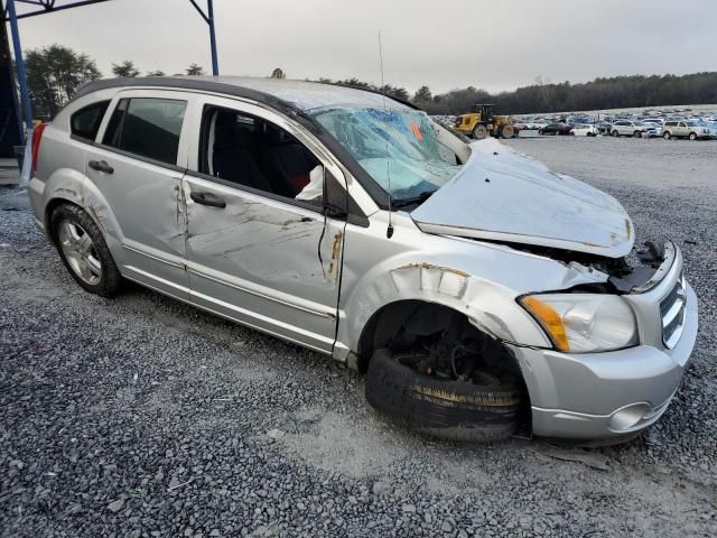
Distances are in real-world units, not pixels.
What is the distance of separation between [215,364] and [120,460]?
91cm

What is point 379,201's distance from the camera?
2611 mm

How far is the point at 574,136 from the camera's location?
48.1 metres

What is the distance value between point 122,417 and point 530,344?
200cm

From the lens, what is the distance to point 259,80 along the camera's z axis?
11.5ft

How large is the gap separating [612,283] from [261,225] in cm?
176

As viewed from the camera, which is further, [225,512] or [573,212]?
[573,212]

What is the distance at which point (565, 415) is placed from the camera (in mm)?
2256

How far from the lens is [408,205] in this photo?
2.67 metres

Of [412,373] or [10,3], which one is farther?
[10,3]

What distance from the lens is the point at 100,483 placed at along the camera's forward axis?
2.19 metres

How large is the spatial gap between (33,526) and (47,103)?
89.2 ft

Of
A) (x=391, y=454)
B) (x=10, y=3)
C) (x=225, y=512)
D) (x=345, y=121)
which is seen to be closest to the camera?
(x=225, y=512)

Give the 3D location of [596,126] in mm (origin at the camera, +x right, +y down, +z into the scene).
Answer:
(21996, -13197, 48562)

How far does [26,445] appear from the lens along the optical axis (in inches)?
94.4

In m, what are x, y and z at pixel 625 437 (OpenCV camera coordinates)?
(1.20, 0.76, 2.36)

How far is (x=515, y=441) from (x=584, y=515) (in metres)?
0.51

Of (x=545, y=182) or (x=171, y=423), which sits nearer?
(x=171, y=423)

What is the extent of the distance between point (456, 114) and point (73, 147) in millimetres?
47369

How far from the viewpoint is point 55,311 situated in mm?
3834

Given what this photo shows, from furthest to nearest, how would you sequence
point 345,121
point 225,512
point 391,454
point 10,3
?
point 10,3 → point 345,121 → point 391,454 → point 225,512

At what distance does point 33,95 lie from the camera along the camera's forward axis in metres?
24.3

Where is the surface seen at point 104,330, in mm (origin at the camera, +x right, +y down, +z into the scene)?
(-1726, 415, 3574)
